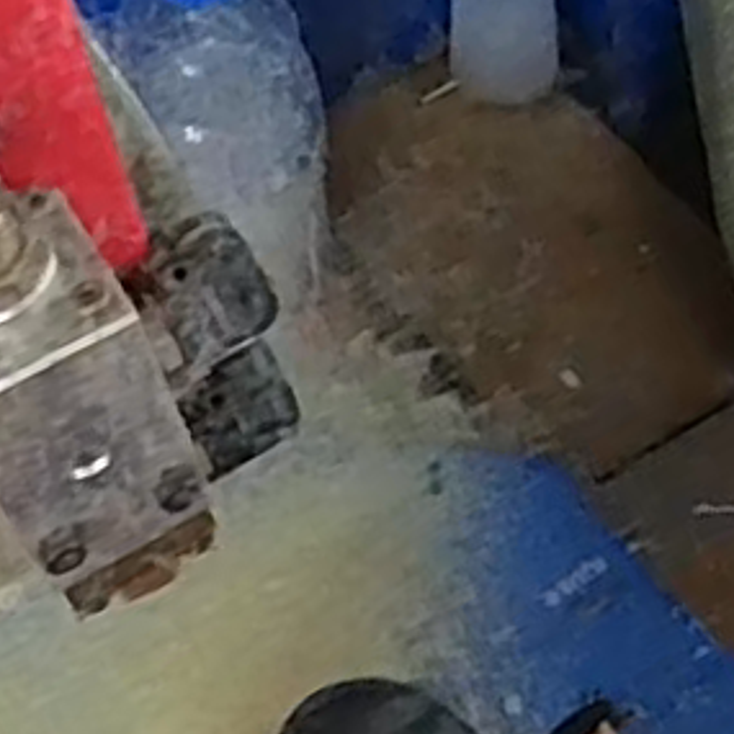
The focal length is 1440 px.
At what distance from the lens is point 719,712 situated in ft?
1.632

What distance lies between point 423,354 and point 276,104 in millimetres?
126

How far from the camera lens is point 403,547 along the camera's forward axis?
0.547 m

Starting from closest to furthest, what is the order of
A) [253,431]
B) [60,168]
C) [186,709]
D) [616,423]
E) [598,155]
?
[60,168] → [253,431] → [186,709] → [616,423] → [598,155]

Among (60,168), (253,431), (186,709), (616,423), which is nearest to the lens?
(60,168)

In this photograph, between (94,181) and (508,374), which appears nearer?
(94,181)

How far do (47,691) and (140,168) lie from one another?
0.992 feet

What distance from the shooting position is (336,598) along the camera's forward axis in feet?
1.757

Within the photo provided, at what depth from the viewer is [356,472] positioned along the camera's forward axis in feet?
1.880

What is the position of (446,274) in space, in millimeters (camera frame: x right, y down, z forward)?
(35, -41, 635)

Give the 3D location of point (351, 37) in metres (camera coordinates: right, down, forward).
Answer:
(-0.007, -0.157, 0.682)

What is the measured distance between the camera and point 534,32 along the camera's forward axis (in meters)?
0.662

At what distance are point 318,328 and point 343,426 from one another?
53 millimetres

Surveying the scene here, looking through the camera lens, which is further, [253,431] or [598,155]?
[598,155]

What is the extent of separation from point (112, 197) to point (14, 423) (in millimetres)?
48

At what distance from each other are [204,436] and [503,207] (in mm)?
385

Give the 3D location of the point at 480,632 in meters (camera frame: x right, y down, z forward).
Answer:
(0.042, 0.097, 0.527)

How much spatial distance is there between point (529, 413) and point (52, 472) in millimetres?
359

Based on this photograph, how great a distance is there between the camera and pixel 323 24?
2.152 feet

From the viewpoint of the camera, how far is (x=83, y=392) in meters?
0.239

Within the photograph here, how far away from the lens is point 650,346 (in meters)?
0.601

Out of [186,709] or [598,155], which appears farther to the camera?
[598,155]

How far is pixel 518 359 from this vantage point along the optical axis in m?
0.608
